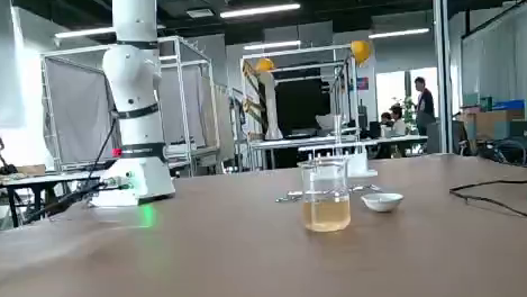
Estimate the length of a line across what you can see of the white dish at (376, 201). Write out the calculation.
Real size ≈ 5.6 cm
Edge pixels: (364, 202), (399, 202)
Size in the image = 399 - 364 = 35 px
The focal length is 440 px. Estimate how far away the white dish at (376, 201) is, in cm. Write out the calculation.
Depth = focal length · real size / size in the image = 440 · 5.6 / 35 = 70.4 cm
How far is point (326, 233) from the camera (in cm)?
62.9
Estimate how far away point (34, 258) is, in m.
0.636
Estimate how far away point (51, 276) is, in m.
0.534
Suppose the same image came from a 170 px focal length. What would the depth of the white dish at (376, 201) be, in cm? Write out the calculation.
Depth = focal length · real size / size in the image = 170 · 5.6 / 35 = 27.2 cm
